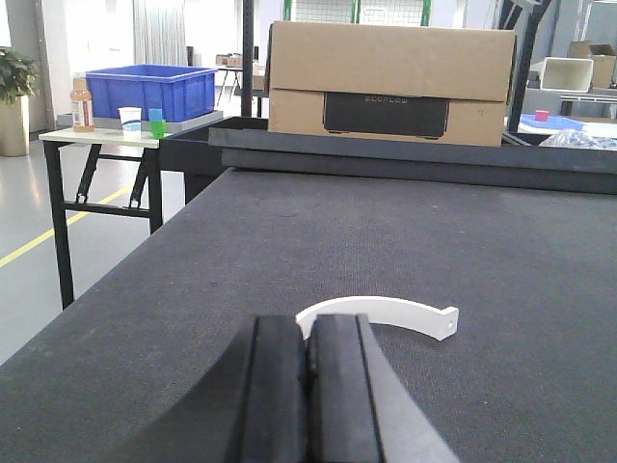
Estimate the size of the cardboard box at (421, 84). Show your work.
Real span: about 47.3 cm
Endpoints: (266, 78), (508, 88)
Apparent span = sqrt((508 - 266)^2 + (88 - 78)^2) = 242 px
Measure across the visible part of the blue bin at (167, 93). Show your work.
Real span: about 47.3 cm
Endpoints: (89, 88), (214, 96)
Apparent span = sqrt((214 - 89)^2 + (96 - 88)^2) = 125 px
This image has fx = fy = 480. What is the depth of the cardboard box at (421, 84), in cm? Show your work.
Distance from the camera = focal length * real span / apparent span = 480 * 47.3 / 242 = 93.8 cm
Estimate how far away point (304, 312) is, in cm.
41.9
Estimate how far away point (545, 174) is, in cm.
92.9
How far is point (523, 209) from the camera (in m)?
0.79
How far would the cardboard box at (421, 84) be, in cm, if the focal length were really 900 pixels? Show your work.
Distance from the camera = focal length * real span / apparent span = 900 * 47.3 / 242 = 175.9 cm
